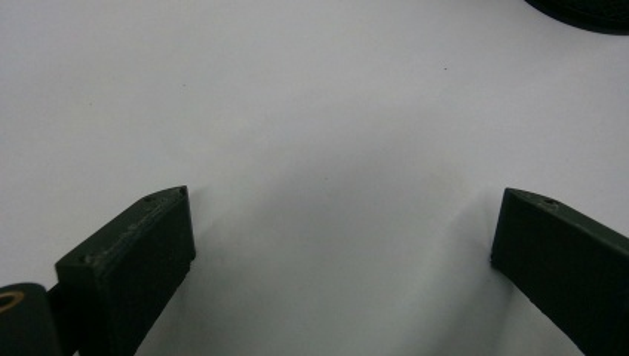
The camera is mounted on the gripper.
Q: How far away from the viewer does the point at (232, 251) sit?
(A) 17.5 cm
(B) 10.3 cm
A: (B)
Q: Which has more distance from the camera: the point at (365, 335) or the point at (591, 52)?
(A) the point at (591, 52)
(B) the point at (365, 335)
A: (A)
Q: Range to the point at (206, 236)?
(A) 1.1 cm
(B) 10.5 cm
(C) 2.3 cm
(D) 4.9 cm
A: (B)
Q: How far does the camera sit from the point at (266, 304)?
(A) 20.9 cm
(B) 45.6 cm
(C) 9.6 cm
A: (C)
Q: the point at (205, 289) or the point at (304, 36) nearer to camera
(A) the point at (304, 36)
(B) the point at (205, 289)
A: (B)
Q: what's the real distance the point at (232, 251) to the point at (206, 236)
A: 1.0 cm
